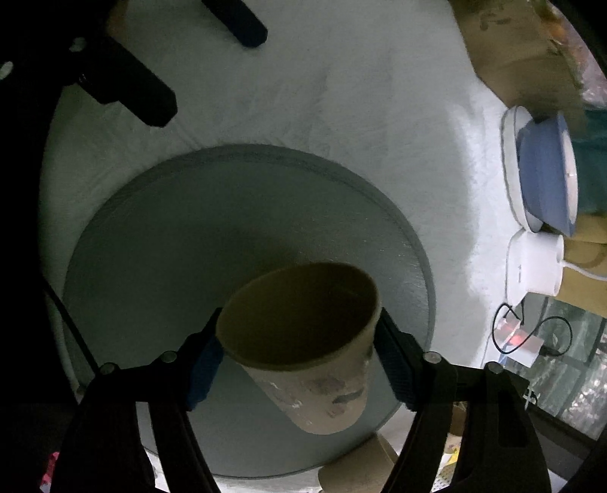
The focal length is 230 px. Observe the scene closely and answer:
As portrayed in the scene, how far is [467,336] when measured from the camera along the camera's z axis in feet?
0.70

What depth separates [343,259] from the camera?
142 mm

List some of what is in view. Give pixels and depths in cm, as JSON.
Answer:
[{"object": "tan paper cup", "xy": [304, 341], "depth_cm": 12.6}, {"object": "round grey mat", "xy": [190, 228], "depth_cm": 11.4}]

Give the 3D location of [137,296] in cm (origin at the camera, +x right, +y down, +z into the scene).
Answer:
(-9.6, 2.8, 11.0)

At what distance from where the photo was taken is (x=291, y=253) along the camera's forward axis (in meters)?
0.13

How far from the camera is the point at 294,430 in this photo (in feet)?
0.52

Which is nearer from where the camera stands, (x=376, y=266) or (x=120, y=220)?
(x=120, y=220)

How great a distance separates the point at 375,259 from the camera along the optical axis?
0.15 meters

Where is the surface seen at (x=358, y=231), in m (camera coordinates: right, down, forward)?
(0.035, -0.010, 0.142)

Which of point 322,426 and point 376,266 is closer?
point 322,426

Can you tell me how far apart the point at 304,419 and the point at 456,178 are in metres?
0.21

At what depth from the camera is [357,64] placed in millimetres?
123

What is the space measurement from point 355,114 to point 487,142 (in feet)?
0.58

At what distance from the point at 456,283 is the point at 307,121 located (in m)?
0.19

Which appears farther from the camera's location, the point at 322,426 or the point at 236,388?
the point at 236,388

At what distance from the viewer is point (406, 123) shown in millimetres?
141

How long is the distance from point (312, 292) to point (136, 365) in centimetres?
13.0

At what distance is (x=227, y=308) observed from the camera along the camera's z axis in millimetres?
102
